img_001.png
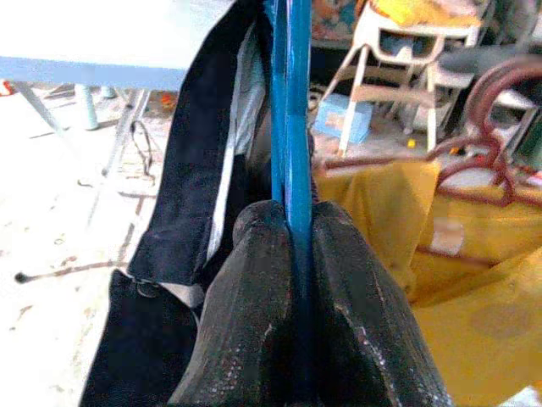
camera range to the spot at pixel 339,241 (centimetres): 7.2
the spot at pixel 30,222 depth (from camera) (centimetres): 121.4
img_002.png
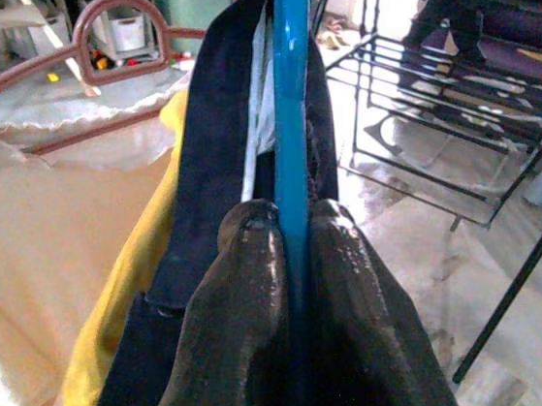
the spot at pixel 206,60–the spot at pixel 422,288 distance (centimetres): 104.0
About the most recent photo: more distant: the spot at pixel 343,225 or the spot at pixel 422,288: spot at pixel 422,288
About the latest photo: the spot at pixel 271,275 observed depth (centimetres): 6.6
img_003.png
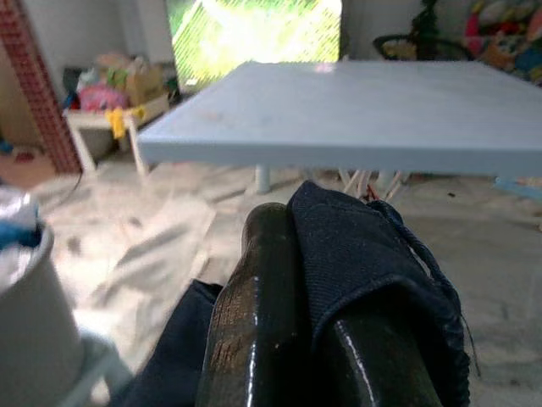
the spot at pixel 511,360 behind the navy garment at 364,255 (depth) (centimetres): 86.9
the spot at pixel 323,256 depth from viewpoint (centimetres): 6.6
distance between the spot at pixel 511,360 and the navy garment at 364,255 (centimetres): 115.1
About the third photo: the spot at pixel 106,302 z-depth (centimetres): 119.8
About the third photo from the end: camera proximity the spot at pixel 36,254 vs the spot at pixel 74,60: spot at pixel 74,60
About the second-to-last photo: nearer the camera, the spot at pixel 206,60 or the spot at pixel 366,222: spot at pixel 206,60
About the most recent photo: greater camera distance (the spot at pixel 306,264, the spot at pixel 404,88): spot at pixel 404,88
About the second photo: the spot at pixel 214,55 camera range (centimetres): 16.7
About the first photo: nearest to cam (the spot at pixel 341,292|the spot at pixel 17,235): spot at pixel 341,292
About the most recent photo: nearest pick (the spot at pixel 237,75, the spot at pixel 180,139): spot at pixel 180,139
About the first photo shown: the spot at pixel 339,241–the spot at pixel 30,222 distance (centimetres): 143.1
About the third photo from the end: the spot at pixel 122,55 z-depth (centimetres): 59.2
